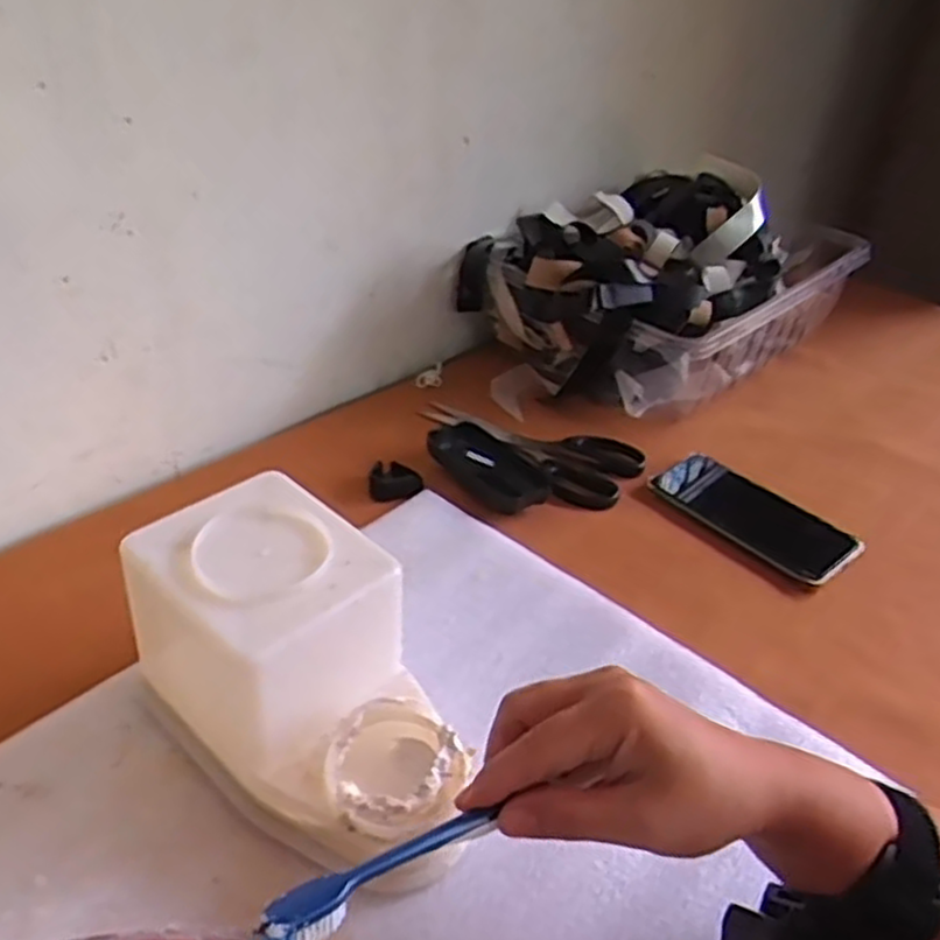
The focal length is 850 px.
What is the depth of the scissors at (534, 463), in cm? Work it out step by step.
Opposite edges: (421, 415), (645, 460)
Actual span across the view ≈ 19.7 cm
Apparent span = sqrt((645 - 421)^2 + (460 - 415)^2) = 228 px
Depth = focal length * actual span / apparent span = 850 * 19.7 / 228 = 73.4 cm
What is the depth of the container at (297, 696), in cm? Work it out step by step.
Opposite edges: (215, 493), (375, 856)
Actual span across the view ≈ 20.4 cm
Apparent span = sqrt((375 - 215)^2 + (856 - 493)^2) = 397 px
Depth = focal length * actual span / apparent span = 850 * 20.4 / 397 = 43.7 cm
